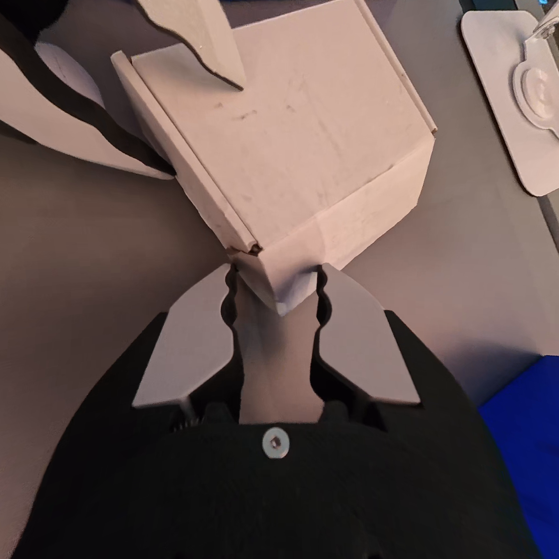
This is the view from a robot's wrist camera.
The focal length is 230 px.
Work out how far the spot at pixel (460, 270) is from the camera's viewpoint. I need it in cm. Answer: Around 22.5 cm
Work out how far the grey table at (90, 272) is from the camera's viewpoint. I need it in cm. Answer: Around 13.6 cm
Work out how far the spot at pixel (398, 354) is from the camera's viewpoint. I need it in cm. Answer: Around 7.5 cm
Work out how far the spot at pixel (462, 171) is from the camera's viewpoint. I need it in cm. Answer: Around 24.1 cm
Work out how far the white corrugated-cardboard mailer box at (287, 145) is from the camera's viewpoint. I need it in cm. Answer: Around 12.2 cm
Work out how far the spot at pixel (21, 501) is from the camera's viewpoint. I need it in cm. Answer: Around 11.6 cm
